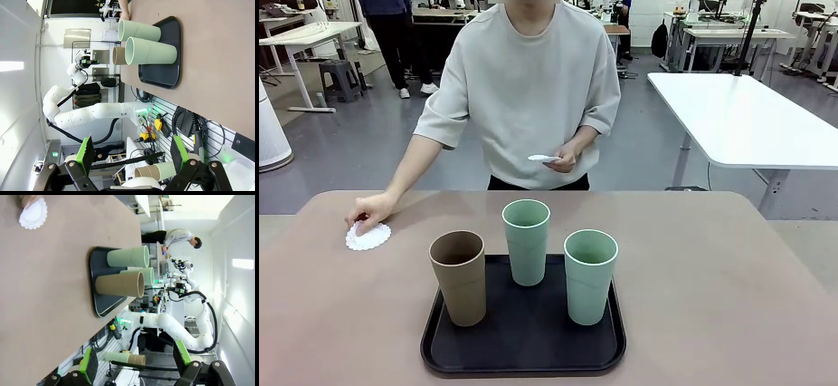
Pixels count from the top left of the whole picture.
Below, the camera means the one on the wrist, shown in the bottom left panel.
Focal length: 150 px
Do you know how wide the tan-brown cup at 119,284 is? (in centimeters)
7.3
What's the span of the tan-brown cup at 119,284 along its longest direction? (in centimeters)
17.2
